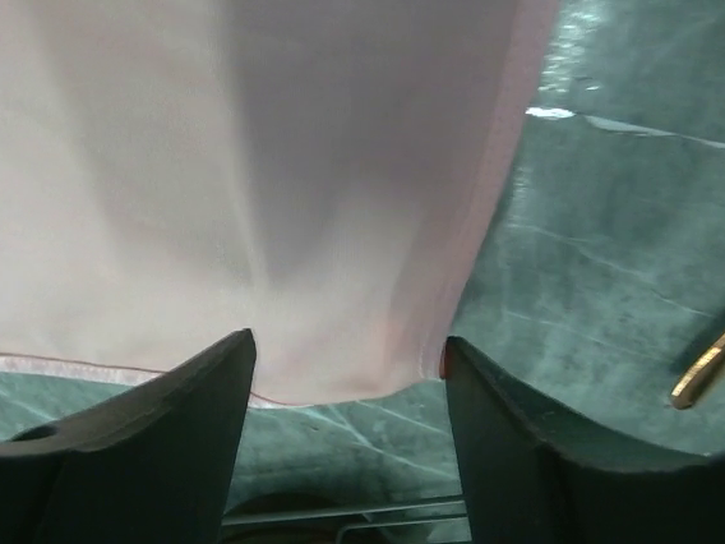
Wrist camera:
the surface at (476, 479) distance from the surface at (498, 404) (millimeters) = 26
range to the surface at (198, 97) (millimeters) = 127
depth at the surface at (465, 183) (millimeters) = 134
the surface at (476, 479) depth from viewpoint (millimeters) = 106
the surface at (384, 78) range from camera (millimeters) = 119
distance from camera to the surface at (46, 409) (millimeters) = 235
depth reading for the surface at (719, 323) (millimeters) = 155
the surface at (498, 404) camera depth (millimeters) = 91
